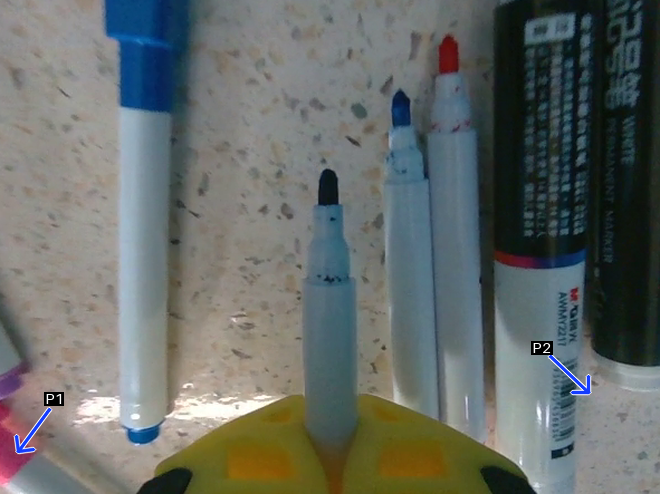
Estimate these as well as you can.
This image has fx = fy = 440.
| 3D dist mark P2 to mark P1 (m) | 0.136 |
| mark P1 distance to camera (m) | 0.102 |
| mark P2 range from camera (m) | 0.101 |
